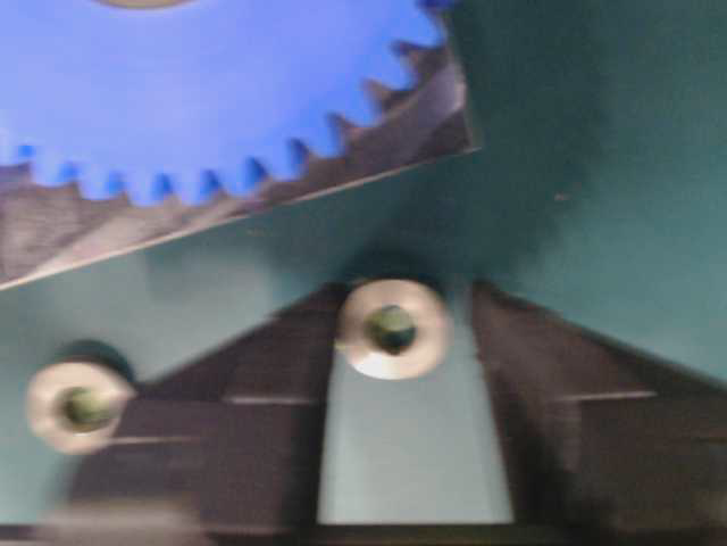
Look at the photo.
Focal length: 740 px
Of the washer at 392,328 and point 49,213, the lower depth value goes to point 49,213.
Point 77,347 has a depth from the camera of 0.177 metres.
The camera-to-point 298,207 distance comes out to 0.167 metres.
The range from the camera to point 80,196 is 0.151 metres.
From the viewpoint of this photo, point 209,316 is 0.173 metres away.
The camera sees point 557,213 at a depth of 0.166 metres.
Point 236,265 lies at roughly 0.170 metres from the camera.
